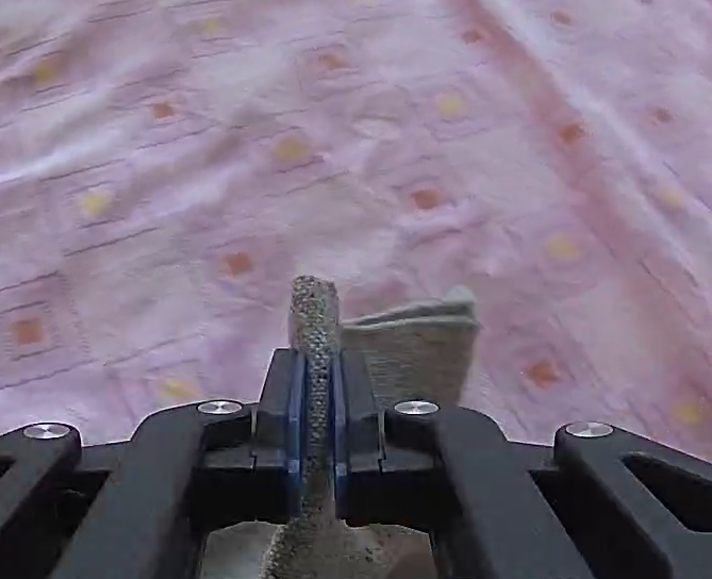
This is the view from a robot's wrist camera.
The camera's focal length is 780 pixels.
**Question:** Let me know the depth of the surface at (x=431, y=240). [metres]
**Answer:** About 0.298 meters

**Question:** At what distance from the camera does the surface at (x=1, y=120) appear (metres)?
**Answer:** About 0.299 meters

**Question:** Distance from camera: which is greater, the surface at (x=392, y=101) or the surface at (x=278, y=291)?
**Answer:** The surface at (x=392, y=101)

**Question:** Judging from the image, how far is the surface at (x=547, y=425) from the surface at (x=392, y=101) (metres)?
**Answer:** About 0.154 meters

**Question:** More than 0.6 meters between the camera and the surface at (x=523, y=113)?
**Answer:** No

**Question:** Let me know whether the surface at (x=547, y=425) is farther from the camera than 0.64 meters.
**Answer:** No

